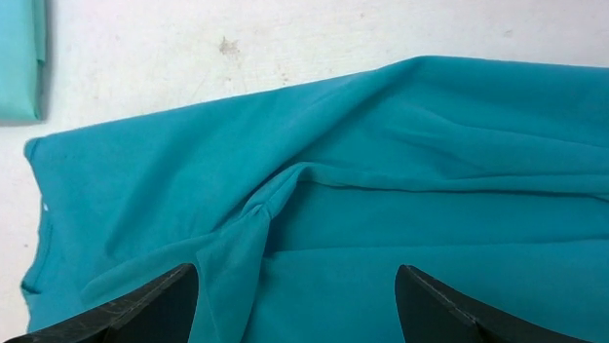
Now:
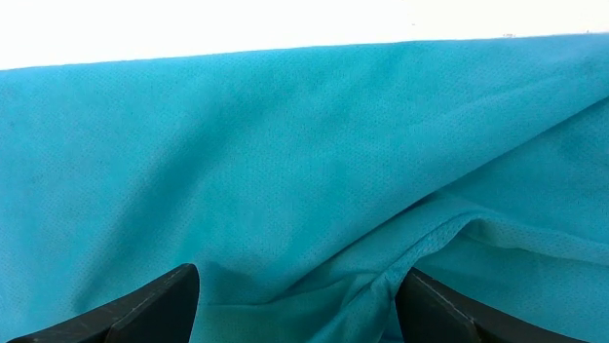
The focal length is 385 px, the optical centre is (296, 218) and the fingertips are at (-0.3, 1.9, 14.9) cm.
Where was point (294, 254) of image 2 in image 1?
[223, 203]
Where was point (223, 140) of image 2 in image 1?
[187, 149]
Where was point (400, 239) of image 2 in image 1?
[273, 184]
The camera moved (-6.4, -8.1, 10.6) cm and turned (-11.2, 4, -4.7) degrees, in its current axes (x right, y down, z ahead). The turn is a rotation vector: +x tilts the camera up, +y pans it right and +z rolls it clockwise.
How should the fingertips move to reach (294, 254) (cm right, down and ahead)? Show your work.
Match in image 1: (223, 203)
Lens distortion: small
Corrected for the turn = (223, 203) rotated by (11.2, -4, 4.7) degrees = (197, 118)
Disparity in y = 118 - 254 = -136 px
Pixels from centre = 118 - 218 = -100 px
Depth = (focal length × move down - pixels from centre × move ahead) / disparity = (385 × (-8.1) - (-100) × 10.6) / (-136) = (-3118.5 - (-1060)) / (-136) = -2058.5 / (-136) = 15.1 cm
Right of the camera = (x - centre x) × depth / focal length = (294 - 296) × 15.1 / 385 = -0.1 cm
Down from the camera = (y - centre y) × depth / focal length = (254 - 218) × 15.1 / 385 = 1.4 cm
Offset = (right, down, depth) - fingertips = (-0.1, 1.4, 15.1) - (-0.3, 1.9, 14.9) = (0.2, -0.5, 0.2) cm
Between the fingers? yes
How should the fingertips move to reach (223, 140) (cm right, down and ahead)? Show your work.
Match in image 1: (187, 149)
Lens distortion: small
Corrected for the turn = (187, 149) rotated by (11.2, -4, 4.7) degrees = (160, 54)
Disparity in y = 54 - 140 = -86 px
Pixels from centre = 54 - 218 = -164 px
Depth = (focal length × move down - pixels from centre × move ahead) / disparity = (385 × (-8.1) - (-164) × 10.6) / (-86) = (-3118.5 - (-1738.4)) / (-86) = -1380.1 / (-86) = 16.0 cm
Right of the camera = (x - centre x) × depth / focal length = (223 - 296) × 16.0 / 385 = -3.0 cm
Down from the camera = (y - centre y) × depth / focal length = (140 - 218) × 16.0 / 385 = -3.2 cm
Offset = (right, down, depth) - fingertips = (-3.0, -3.2, 16.0) - (-0.3, 1.9, 14.9) = (-2.7, -5.1, 1.1) cm
Between the fingers? no
